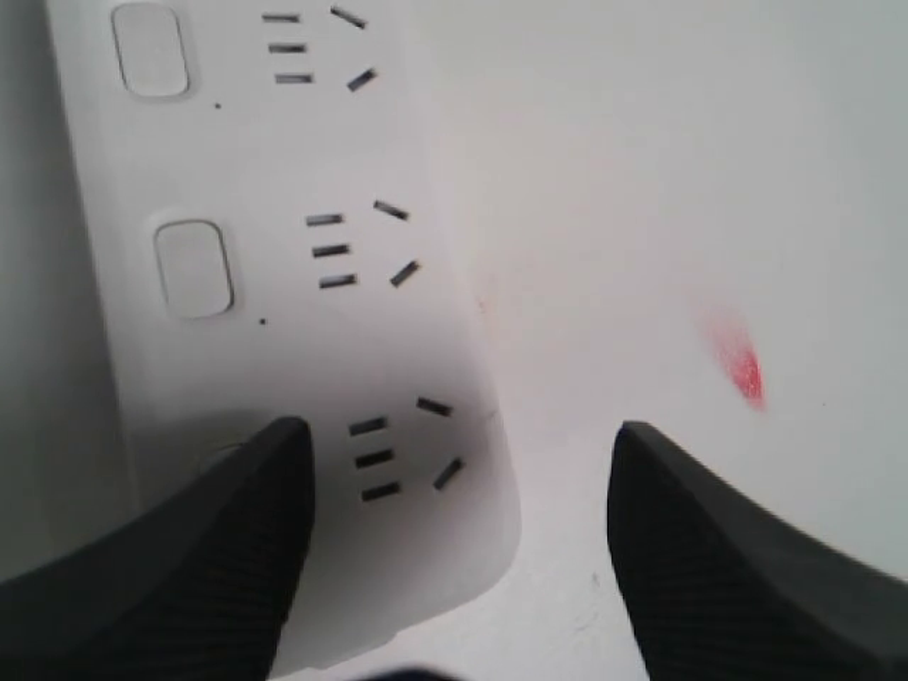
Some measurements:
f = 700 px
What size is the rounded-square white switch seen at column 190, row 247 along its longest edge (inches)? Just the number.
0.7

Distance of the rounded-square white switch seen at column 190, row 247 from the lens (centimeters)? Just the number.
12.5

